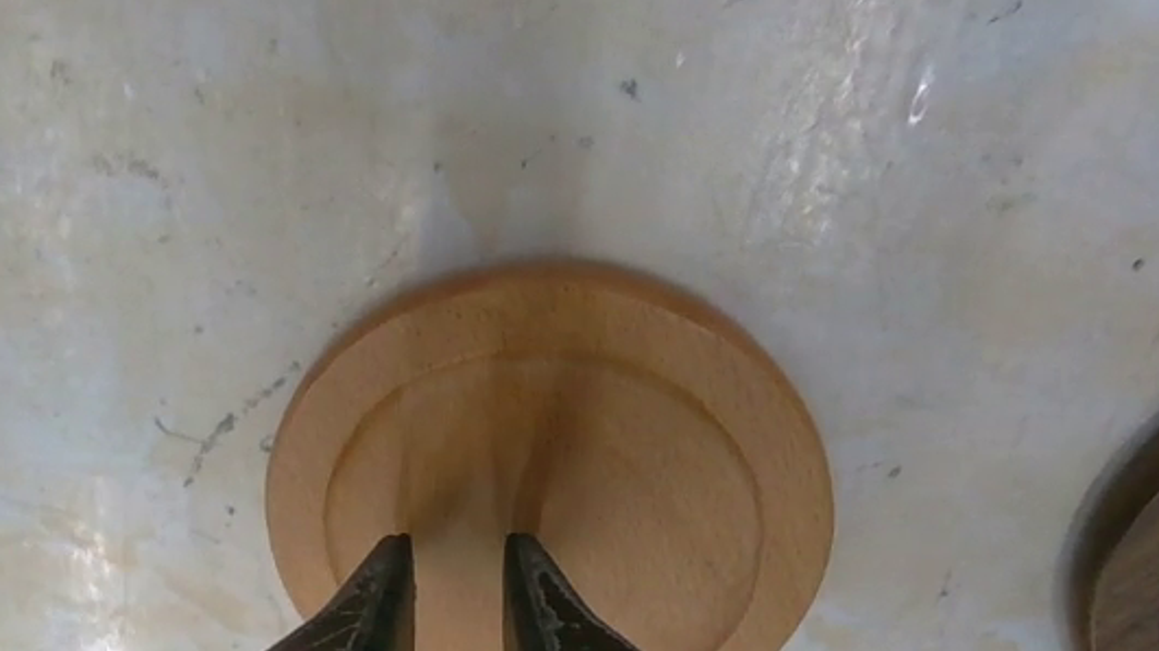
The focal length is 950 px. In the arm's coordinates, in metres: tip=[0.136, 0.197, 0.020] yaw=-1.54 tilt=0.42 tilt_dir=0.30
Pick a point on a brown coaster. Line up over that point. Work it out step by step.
Brown coaster: at (544, 403)
Where the gripper would land: (463, 534)
Gap right in the image ≈ 0.012 m
Gap up in the image ≈ 0.025 m
Image right, in the arm's axes = (cos(yaw), sin(yaw)) = (cos(-1.54), sin(-1.54)) = (0.031, -1.000)
Image up, in the arm's axes = (-sin(yaw), cos(yaw)) = (1.000, 0.031)
Move = gap right × image right + gap up × image up = 0.012 × (0.031, -1.000) + 0.025 × (1.000, 0.031) = (0.025, -0.011) m
New position = tip + move = (0.136, 0.197) + (0.025, -0.011) = (0.161, 0.186) m
Distance to move = √(0.025² + (-0.011)²) = 0.027 m
Lined up before moving (within 0.02 m)? 0.027 ≥ 0.02, so no
